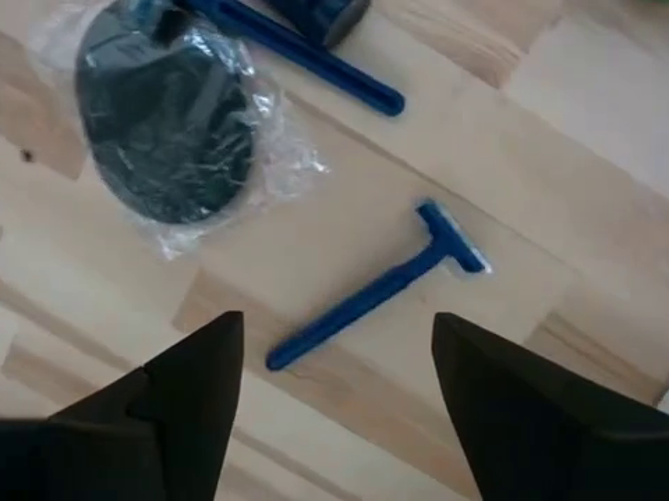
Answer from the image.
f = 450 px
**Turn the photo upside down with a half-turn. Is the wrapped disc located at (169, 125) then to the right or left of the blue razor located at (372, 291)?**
right

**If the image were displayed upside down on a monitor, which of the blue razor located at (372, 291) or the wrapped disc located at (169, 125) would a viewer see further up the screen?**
the blue razor

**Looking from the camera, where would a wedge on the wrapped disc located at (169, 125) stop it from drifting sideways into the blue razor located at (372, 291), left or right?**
right

